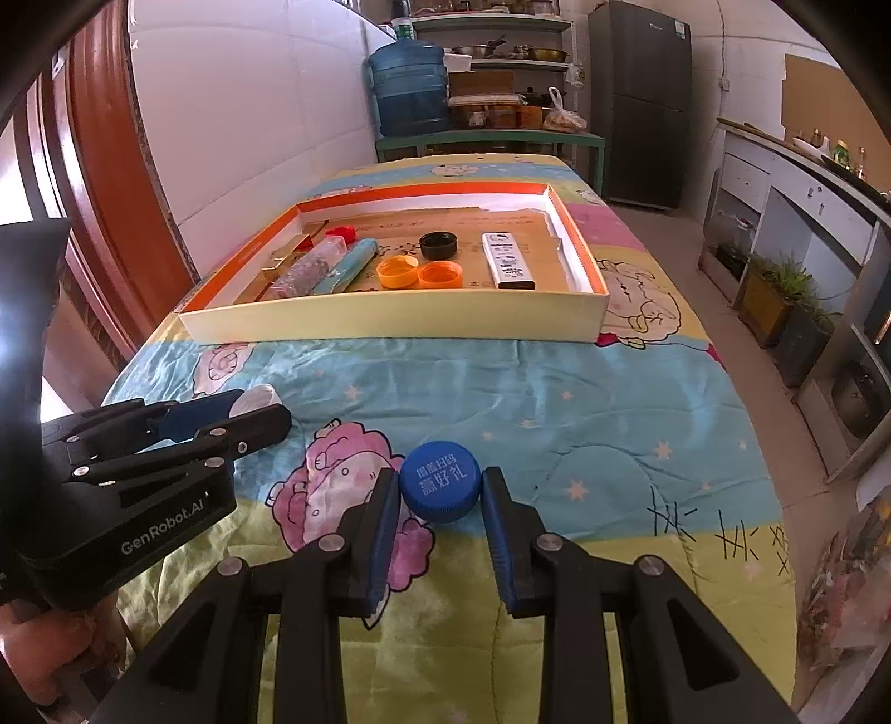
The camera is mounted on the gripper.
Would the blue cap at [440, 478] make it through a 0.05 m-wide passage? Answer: Yes
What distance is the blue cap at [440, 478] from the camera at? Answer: Close to 11.8 cm.
